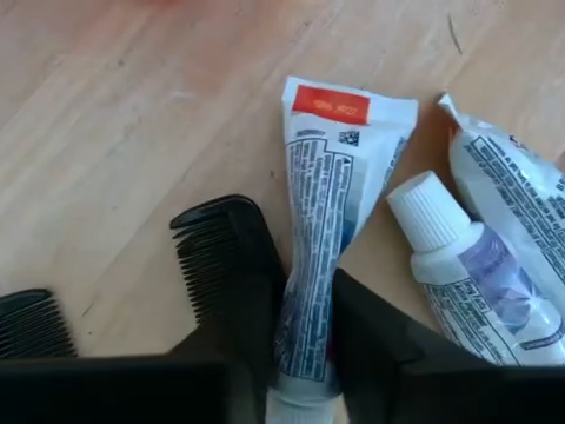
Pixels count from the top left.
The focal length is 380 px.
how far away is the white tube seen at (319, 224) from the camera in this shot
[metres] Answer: 0.086
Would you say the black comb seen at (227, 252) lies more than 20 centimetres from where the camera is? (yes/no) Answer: No.
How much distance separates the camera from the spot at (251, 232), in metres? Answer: 0.106
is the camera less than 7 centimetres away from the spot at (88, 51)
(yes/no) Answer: No.
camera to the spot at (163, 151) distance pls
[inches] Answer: 4.2
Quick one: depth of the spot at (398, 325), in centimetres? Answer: 7.2
